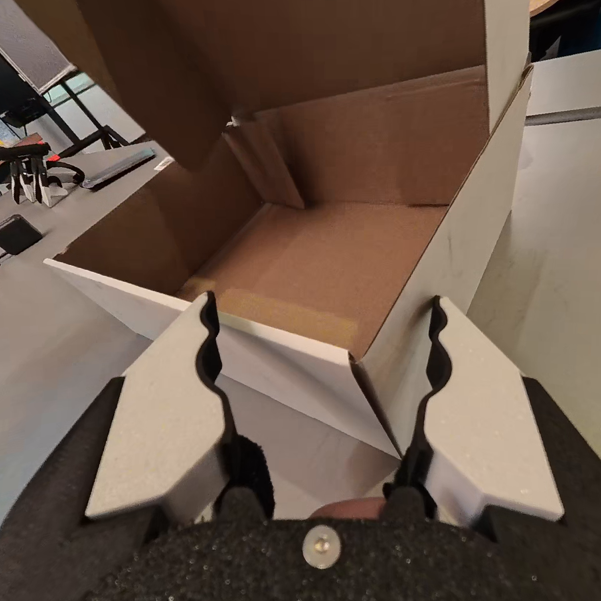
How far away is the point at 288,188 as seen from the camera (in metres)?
0.384

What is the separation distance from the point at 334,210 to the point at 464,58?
0.181 m

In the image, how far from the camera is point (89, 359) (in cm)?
36.5

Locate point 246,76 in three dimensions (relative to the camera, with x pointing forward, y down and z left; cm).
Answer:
(31.1, -19.9, 4.6)

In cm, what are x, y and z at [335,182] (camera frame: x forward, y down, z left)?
(35.2, -12.4, -4.1)

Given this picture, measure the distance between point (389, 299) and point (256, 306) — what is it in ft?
0.417

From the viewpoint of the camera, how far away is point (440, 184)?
0.278m

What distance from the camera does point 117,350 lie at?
35.6cm

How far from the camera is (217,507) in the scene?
92 millimetres

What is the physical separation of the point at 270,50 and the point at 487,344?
0.963 ft

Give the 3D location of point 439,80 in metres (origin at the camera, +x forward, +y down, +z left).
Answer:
(0.227, -0.151, -0.098)

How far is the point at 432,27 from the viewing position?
0.207m

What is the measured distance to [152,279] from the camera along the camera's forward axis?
1.197 ft

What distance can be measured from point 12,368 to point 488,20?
556mm

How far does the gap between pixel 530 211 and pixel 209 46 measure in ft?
0.991

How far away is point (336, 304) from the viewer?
0.880ft

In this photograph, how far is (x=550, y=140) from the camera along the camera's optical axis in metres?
0.306

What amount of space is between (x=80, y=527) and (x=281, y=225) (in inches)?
14.28
